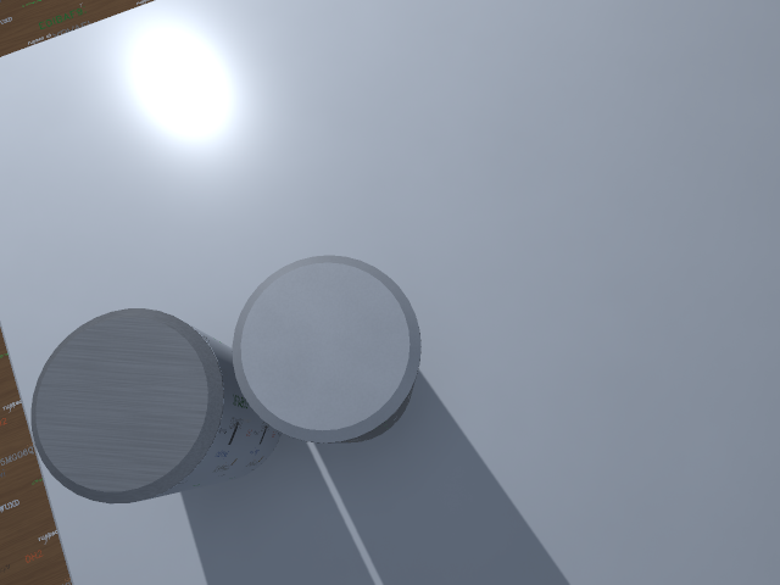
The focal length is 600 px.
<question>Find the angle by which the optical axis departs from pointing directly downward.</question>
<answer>14 deg</answer>
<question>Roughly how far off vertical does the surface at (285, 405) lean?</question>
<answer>90 deg</answer>
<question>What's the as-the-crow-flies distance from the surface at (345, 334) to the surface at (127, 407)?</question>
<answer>8 centimeters</answer>
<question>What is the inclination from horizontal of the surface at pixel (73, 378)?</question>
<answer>0 deg</answer>
